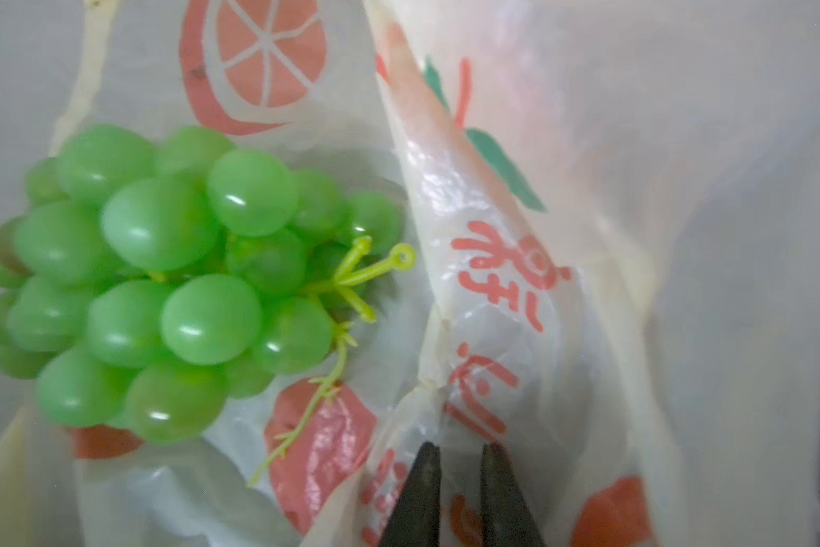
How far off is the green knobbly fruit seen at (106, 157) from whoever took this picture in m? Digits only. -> 0.099
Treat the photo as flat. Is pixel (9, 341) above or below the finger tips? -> above
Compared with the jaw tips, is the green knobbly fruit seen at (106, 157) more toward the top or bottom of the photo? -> top
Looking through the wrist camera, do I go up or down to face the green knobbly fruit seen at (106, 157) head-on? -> up
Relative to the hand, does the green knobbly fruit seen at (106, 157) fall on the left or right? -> left
